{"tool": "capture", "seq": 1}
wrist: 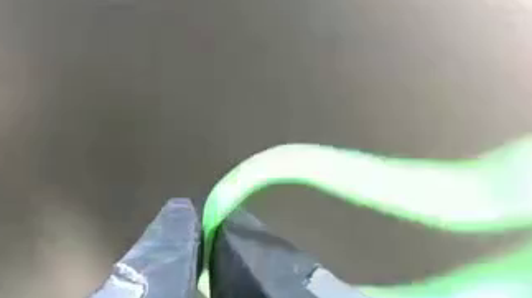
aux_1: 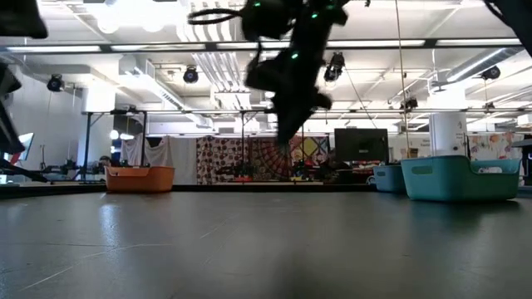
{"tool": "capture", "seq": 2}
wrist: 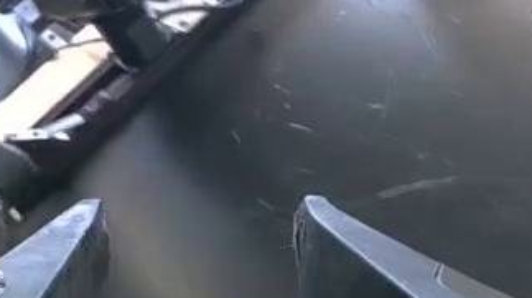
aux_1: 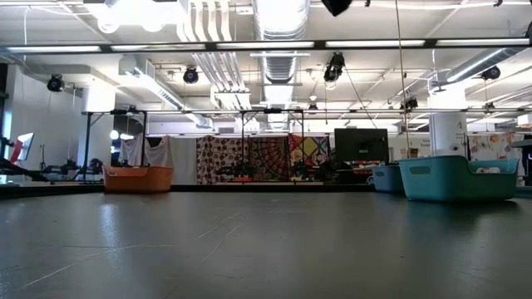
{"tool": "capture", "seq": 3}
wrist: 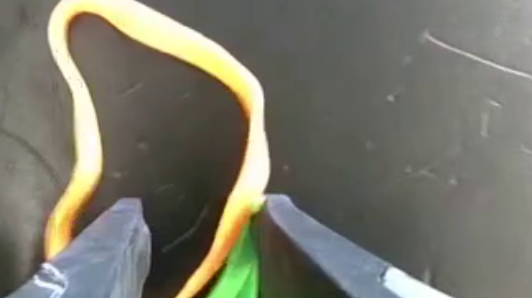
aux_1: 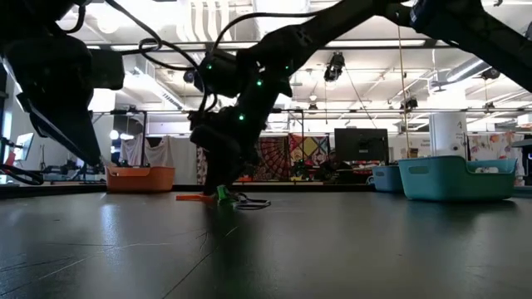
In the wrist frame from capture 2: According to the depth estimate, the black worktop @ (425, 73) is 44 centimetres from the camera.
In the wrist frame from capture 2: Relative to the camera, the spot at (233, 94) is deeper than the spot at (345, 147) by 8 centimetres.
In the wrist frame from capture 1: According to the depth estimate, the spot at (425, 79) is 23 centimetres from the camera.
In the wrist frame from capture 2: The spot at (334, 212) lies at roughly 10 centimetres from the camera.
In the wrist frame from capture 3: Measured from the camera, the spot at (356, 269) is 8 centimetres away.
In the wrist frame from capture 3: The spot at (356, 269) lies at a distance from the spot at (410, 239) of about 5 centimetres.
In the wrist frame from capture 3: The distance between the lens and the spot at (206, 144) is 11 centimetres.
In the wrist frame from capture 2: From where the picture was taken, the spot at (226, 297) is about 38 centimetres away.
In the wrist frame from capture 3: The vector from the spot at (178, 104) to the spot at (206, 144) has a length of 1 centimetre.
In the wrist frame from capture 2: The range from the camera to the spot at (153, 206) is 45 centimetres.
